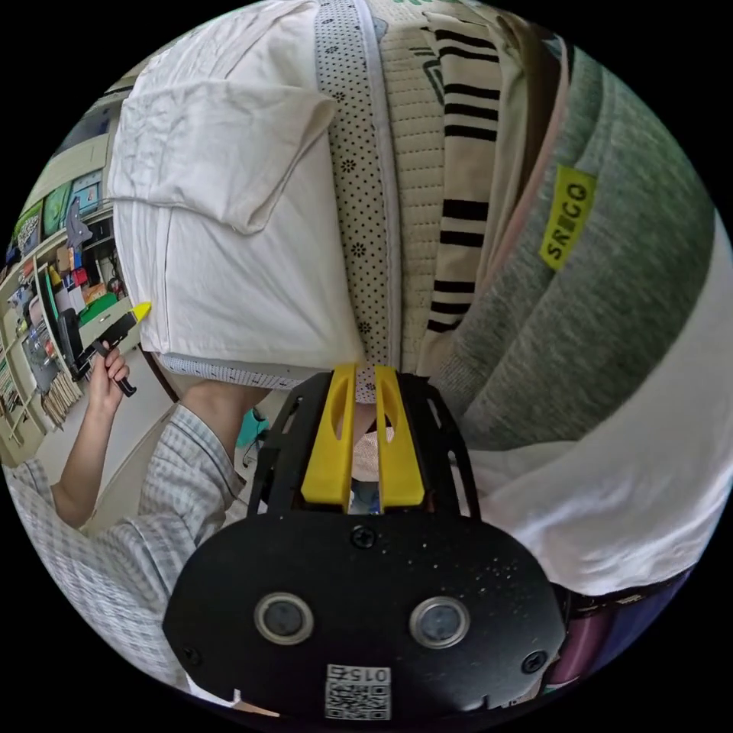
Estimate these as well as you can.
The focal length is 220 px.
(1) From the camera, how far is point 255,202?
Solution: Approximately 11.2 cm.
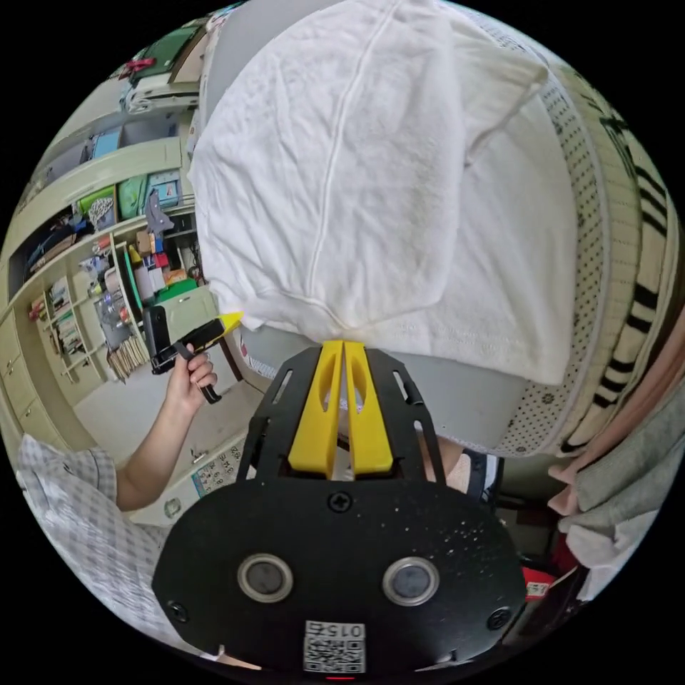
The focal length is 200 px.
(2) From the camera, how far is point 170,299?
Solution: Approximately 119.1 cm.
